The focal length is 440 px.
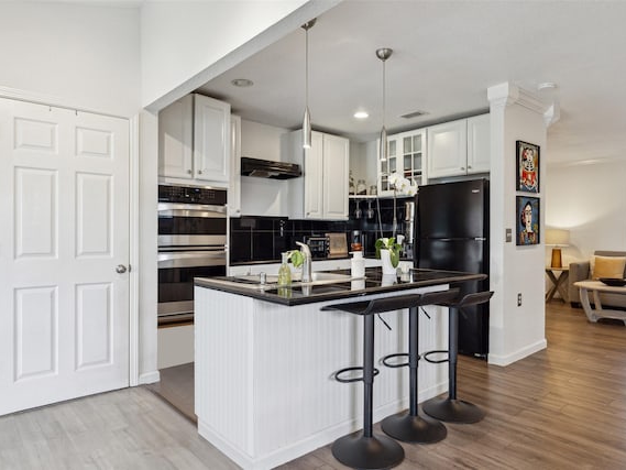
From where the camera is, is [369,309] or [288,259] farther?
[288,259]

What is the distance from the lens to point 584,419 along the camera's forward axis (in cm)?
277

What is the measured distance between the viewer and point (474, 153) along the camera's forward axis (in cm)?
446

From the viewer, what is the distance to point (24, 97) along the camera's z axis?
9.43 feet

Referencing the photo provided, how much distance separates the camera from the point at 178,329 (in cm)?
384

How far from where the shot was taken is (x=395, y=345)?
287 centimetres

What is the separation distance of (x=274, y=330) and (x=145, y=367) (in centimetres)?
171

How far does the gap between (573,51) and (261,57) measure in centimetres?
221

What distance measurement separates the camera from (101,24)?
3.19m

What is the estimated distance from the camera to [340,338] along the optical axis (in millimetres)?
2535

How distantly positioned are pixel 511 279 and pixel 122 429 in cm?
332

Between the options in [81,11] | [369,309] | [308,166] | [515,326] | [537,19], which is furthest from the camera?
[308,166]

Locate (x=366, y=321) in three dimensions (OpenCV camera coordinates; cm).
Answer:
(28, 46, 231)

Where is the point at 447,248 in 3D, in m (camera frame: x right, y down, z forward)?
(1.31, 0.13, 4.27)

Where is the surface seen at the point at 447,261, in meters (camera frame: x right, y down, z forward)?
(1.31, 0.26, 4.27)

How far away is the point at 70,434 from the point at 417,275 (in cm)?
236

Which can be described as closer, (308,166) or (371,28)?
(371,28)

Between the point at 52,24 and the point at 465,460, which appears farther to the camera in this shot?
the point at 52,24

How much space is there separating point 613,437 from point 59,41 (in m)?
4.31

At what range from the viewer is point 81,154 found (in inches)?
123

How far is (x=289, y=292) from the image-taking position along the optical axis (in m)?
2.15

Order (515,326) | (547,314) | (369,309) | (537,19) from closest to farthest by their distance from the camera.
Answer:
(369,309) → (537,19) → (515,326) → (547,314)

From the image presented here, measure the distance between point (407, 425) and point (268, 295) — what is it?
1257 millimetres
